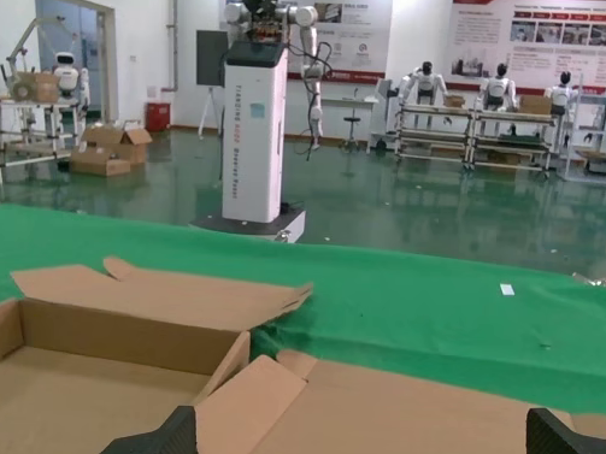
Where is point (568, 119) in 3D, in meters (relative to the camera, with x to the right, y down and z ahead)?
(3.195, -1.295, 5.500)

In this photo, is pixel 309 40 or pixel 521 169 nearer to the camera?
pixel 309 40

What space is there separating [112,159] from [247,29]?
285.9 centimetres

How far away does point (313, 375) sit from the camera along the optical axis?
18.49 inches

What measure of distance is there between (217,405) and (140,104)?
7.109 m

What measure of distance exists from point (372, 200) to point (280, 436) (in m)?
4.023

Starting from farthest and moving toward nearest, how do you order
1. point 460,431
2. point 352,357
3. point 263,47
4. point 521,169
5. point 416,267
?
point 521,169
point 263,47
point 416,267
point 352,357
point 460,431

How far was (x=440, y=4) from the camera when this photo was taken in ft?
19.771

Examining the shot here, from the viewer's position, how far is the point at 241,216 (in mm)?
2726

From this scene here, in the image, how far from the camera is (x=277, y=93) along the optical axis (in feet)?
8.256

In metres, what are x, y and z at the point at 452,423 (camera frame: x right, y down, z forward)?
(0.130, 0.171, 0.405)

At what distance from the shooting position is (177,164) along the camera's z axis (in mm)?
5368

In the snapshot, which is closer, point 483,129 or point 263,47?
point 263,47

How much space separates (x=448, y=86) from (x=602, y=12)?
79.38 inches

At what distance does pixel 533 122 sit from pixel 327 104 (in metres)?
2.707

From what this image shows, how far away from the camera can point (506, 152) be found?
18.872 ft

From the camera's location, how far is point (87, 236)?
84.2 centimetres

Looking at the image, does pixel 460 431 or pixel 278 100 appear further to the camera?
pixel 278 100

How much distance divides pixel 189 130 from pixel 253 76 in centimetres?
500.5

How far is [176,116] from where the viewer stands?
7.250 m

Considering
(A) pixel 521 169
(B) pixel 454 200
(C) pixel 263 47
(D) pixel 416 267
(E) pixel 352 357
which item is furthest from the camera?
(A) pixel 521 169

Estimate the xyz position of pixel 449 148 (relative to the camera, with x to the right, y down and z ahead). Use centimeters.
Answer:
(191.3, -102.1, 605.2)

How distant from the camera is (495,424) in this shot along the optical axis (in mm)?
405
